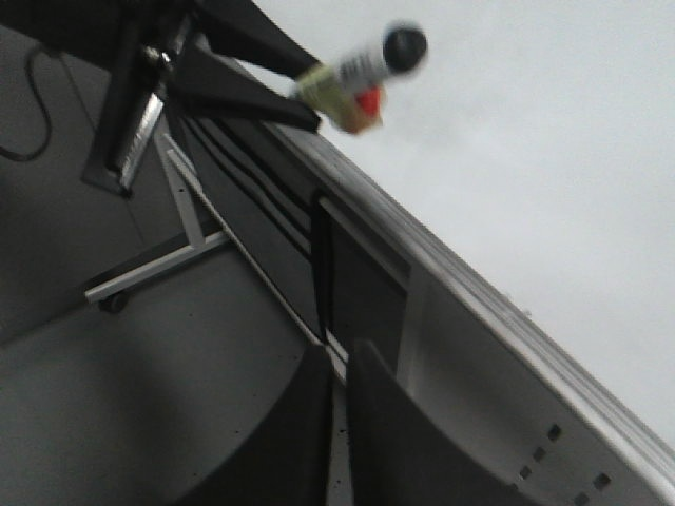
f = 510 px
What's the straight distance from the point at (35, 198) over to the point at (217, 232), in cm? Number only. -> 43.1
Which is nearer in depth, the point at (658, 116) or the point at (200, 241)? -> point at (658, 116)
Which sits further from the lens, the point at (651, 159) or the point at (327, 390)? -> point at (651, 159)
